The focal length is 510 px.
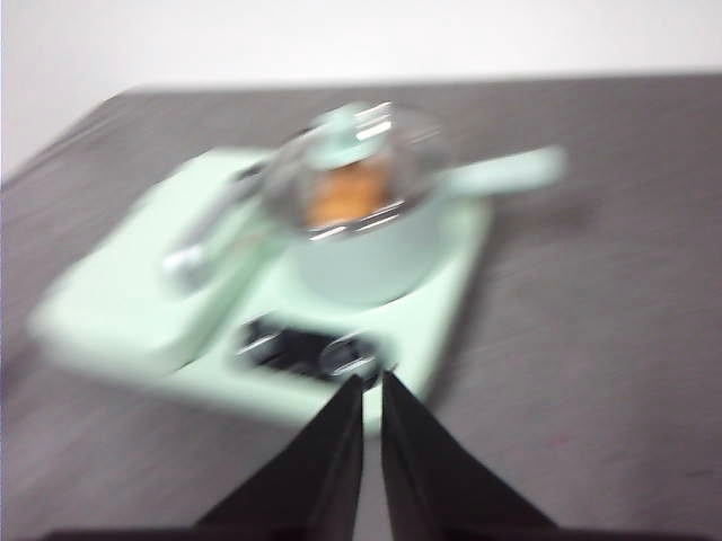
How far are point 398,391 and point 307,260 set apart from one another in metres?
0.296

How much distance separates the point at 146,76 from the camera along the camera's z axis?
3.266 feet

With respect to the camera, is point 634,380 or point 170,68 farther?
point 170,68

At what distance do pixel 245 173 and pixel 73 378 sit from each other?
0.272 m

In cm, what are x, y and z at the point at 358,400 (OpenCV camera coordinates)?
(-0.3, 2.8, 10.7)

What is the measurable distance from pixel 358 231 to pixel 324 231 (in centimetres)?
2.5

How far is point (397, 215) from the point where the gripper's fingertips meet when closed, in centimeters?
25.6

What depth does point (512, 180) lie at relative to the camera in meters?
0.411

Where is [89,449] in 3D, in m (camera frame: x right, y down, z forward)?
(-0.247, 0.159, 0.450)

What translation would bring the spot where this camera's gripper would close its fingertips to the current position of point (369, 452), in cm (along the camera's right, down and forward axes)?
(-0.1, 11.3, 27.1)

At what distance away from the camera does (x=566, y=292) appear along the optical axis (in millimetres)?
461

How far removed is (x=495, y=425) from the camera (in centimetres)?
38.9

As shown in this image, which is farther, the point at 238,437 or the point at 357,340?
the point at 238,437

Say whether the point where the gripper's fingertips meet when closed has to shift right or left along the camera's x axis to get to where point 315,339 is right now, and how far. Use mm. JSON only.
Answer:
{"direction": "left", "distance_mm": 45}

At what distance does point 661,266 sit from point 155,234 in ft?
1.560

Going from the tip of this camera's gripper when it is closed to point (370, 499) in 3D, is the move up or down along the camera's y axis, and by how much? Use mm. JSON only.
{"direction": "down", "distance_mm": 138}

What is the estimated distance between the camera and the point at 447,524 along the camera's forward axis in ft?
0.218

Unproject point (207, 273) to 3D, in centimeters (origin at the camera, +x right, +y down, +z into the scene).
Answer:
(-13.9, 0.4, 43.4)

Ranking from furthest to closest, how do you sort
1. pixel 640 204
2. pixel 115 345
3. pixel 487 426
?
pixel 640 204, pixel 115 345, pixel 487 426

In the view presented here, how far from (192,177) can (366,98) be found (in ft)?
1.108

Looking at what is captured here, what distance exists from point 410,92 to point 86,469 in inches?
24.82

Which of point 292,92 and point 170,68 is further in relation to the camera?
point 170,68

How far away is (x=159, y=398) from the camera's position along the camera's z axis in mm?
473

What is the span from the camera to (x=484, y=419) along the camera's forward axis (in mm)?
394

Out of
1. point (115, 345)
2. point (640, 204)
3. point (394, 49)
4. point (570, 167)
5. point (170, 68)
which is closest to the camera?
point (115, 345)

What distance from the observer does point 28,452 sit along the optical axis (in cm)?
46.1

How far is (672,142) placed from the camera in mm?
573
